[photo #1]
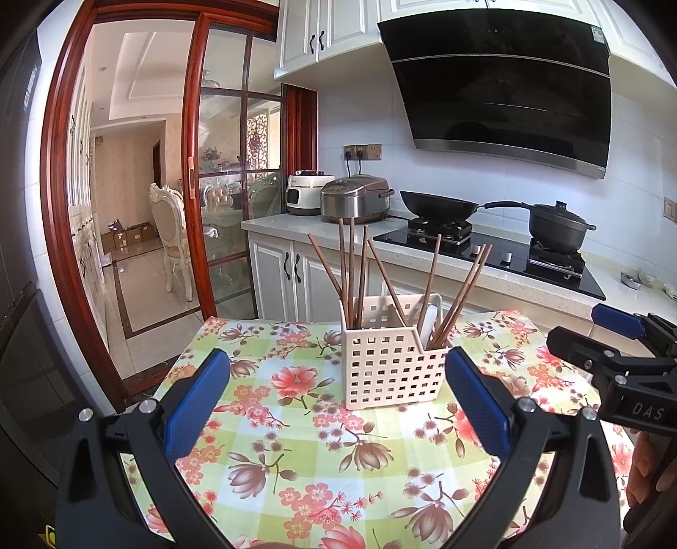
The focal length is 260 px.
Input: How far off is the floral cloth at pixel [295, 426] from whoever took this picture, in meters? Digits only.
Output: 0.32
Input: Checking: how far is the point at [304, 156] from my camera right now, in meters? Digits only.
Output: 1.60
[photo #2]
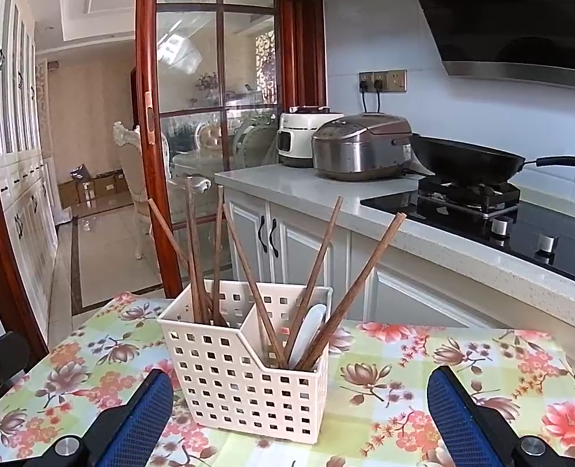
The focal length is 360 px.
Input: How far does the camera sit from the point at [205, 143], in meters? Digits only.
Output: 1.56
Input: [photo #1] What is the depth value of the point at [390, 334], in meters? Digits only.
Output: 0.29
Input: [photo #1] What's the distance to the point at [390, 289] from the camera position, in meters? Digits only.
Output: 0.35
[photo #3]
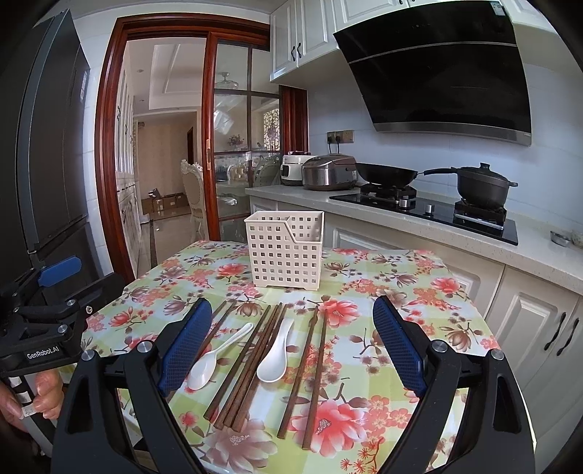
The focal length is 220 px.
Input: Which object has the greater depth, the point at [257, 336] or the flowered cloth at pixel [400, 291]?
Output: flowered cloth at pixel [400, 291]
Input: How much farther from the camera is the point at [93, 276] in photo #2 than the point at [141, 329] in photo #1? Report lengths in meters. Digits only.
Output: 0.85
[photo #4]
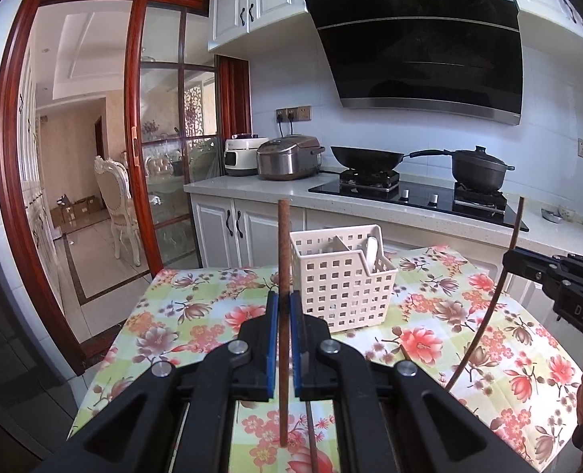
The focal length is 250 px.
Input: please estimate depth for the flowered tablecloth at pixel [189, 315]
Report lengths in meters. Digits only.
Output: 0.41
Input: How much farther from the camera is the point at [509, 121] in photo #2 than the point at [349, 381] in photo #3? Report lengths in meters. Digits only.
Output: 0.69
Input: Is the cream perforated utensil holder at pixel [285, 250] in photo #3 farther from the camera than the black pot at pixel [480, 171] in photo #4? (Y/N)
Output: N
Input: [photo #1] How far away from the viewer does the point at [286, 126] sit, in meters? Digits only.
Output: 1.47
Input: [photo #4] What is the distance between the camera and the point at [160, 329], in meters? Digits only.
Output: 0.37
